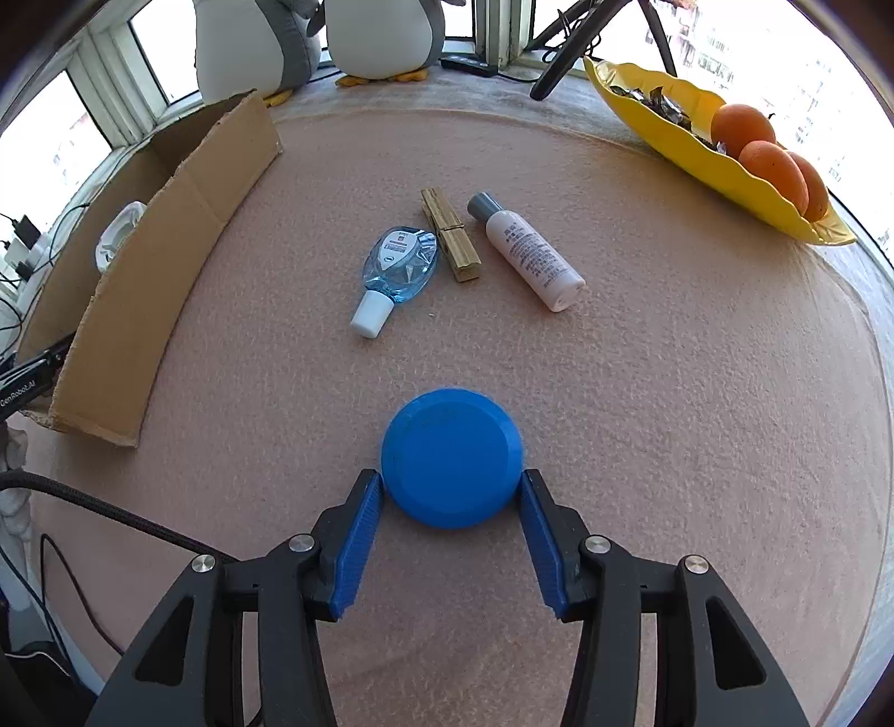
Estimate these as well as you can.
Side to side, the width of the blue round lid is about 47 mm.
Comparing how far the white squeeze bottle and the blue round lid are from the camera, the farther is the white squeeze bottle.
In camera coordinates, the cardboard box at pixel x=194, y=173 has a depth of 129 mm.
